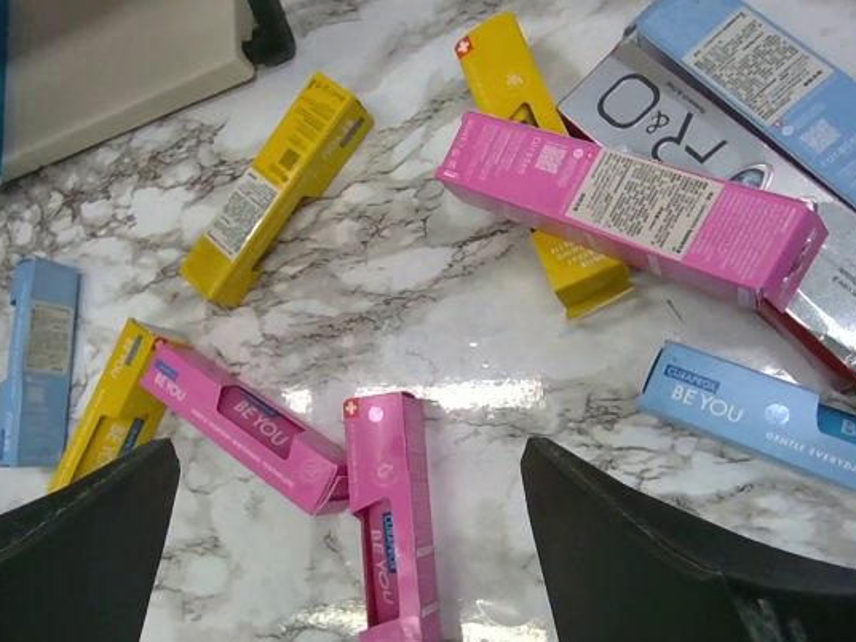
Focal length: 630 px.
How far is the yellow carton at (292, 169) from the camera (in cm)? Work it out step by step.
Real span: about 15.6 cm
Opposite edges: (202, 293), (349, 91)
Span in the image = sqrt((349 - 202)^2 + (293 - 91)^2) = 250 px
Depth = focal length * real span / span in the image = 630 * 15.6 / 250 = 39.3 cm
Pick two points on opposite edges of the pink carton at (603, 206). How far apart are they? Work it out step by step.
Real span: about 16.5 cm
Opposite edges: (444, 162), (809, 263)
Span in the image = sqrt((809 - 444)^2 + (263 - 162)^2) = 379 px
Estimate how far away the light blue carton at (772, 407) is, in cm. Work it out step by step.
Real span: about 3.2 cm
Opposite edges: (756, 452), (783, 380)
Span in the image = sqrt((783 - 756)^2 + (452 - 380)^2) = 77 px
Depth = focal length * real span / span in the image = 630 * 3.2 / 77 = 26.2 cm
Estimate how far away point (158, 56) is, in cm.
47.2
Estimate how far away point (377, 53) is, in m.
0.419
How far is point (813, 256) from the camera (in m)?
0.255
